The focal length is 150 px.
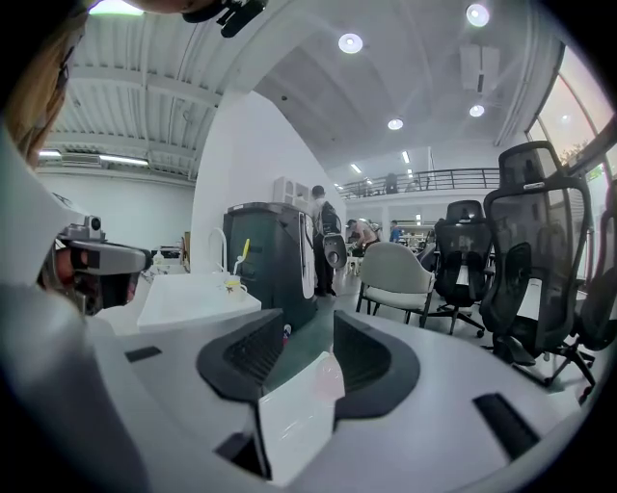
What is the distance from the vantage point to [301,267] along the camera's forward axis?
1169 millimetres

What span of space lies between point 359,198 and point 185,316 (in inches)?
239.01

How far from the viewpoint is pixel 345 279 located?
2901 mm

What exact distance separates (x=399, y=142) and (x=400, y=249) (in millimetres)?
5773

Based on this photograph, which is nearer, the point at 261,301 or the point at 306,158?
the point at 261,301

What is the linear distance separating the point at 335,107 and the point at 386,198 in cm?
369.7

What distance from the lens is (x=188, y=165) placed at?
9.077 ft

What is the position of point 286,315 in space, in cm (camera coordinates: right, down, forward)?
(-16.0, 55.3, 101.2)

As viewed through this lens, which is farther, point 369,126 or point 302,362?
point 369,126

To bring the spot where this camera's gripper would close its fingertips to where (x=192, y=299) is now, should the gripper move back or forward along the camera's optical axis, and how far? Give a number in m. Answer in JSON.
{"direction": "forward", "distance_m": 0.446}

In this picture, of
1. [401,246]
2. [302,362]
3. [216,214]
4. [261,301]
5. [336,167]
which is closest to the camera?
[401,246]

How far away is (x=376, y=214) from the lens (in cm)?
529.2

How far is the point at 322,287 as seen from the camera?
203.1cm

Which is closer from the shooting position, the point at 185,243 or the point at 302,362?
the point at 302,362

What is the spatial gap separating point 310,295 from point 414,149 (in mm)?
6198

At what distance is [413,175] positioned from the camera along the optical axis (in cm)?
440.7

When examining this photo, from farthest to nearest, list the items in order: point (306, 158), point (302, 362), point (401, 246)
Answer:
point (306, 158), point (302, 362), point (401, 246)

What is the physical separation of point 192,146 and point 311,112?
13.563ft

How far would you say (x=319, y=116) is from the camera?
432.0cm

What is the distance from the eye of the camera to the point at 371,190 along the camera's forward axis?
5408mm

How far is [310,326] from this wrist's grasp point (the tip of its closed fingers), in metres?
1.278

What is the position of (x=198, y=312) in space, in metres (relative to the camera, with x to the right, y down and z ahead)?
(-0.424, 0.274, 0.447)

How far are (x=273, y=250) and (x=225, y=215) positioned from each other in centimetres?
57.4

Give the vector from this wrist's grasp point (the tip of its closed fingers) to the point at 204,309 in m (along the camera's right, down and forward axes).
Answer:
(-0.408, 0.221, 0.373)

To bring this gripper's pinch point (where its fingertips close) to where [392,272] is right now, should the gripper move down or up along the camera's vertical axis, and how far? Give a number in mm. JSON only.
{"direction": "down", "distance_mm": 113}

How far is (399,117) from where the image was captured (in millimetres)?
3334

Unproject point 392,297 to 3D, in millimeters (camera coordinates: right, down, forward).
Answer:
(568, 373, 860)
